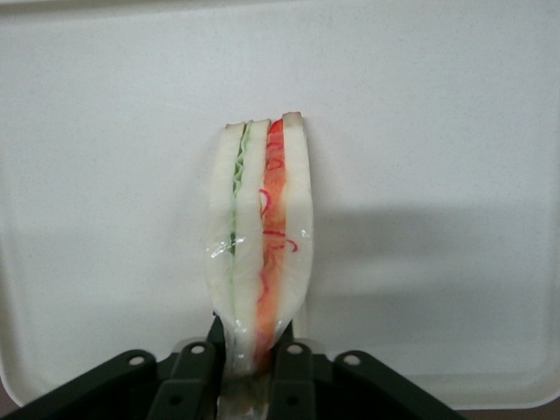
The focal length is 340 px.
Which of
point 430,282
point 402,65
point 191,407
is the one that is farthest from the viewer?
point 430,282

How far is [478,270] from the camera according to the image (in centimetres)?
21.5

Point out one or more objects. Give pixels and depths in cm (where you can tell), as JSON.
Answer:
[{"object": "sandwich", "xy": [261, 237], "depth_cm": 14.8}, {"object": "tray", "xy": [437, 131]}]

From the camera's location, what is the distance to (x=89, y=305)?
0.759 ft

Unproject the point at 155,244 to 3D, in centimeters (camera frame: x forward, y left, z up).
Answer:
(22.2, 8.3, -2.0)

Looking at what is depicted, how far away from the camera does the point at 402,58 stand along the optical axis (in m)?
0.197

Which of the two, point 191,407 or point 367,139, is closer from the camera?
point 191,407

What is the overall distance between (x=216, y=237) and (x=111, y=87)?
0.419 feet

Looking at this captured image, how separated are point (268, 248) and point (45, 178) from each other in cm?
16.8

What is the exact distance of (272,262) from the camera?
14.2 cm

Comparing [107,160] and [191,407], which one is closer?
[191,407]

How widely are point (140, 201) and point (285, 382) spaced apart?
6.46 inches

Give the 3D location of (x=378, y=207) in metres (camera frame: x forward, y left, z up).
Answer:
(0.211, -0.060, 0.004)

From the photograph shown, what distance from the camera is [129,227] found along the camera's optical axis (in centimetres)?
22.1

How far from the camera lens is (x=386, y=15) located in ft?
0.634

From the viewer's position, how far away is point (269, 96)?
204 millimetres

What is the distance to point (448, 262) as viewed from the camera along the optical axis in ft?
0.705

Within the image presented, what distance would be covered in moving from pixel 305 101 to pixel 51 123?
0.524ft
